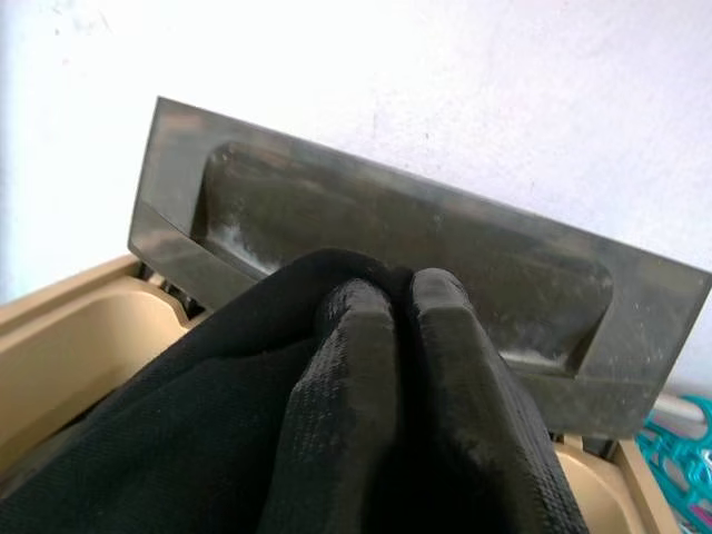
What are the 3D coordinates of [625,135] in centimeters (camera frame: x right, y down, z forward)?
(25.3, -11.9, 42.2)

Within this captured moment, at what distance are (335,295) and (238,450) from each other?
0.036 meters

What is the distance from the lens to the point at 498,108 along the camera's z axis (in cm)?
44.2

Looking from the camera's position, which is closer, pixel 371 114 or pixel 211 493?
pixel 211 493

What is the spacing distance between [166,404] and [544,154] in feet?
1.444

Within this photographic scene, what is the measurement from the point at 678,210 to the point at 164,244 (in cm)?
47.1

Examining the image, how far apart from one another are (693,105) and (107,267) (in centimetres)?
53.3

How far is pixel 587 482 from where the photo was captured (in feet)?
1.070

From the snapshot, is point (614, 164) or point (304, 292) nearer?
point (304, 292)

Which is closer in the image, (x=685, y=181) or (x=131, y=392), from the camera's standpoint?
(x=131, y=392)

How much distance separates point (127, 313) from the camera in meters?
0.370

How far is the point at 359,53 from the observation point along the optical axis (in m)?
0.471

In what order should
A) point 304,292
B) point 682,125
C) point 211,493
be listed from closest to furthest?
1. point 211,493
2. point 304,292
3. point 682,125

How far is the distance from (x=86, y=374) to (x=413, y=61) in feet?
1.341

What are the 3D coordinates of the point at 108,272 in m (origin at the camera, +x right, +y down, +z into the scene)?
(-0.204, 0.009, 0.366)

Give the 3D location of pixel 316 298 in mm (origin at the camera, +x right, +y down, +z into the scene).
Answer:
(-9, 8, 99)

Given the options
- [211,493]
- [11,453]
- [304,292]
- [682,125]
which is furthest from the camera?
[682,125]

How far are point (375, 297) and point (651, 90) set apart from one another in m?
0.447

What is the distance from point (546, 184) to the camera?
1.467 ft

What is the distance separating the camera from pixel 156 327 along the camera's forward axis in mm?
378

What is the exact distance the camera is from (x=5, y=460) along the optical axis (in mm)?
293

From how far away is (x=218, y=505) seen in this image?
0.072 metres

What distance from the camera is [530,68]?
1.405ft
